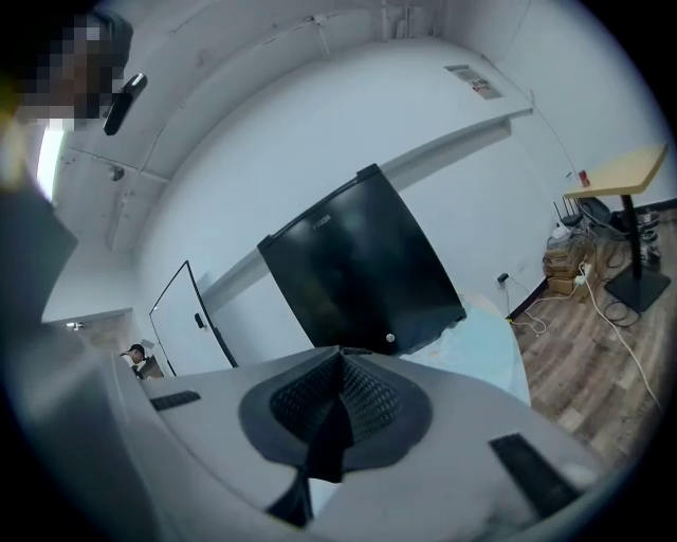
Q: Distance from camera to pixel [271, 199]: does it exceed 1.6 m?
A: No
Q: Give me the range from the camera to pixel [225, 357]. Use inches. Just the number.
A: 34.9
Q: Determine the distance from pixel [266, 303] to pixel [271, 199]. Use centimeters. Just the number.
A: 75.4
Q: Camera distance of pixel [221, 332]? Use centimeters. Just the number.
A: 123.5
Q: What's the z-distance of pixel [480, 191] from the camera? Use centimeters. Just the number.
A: 85.1
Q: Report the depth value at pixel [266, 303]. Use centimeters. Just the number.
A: 113.9
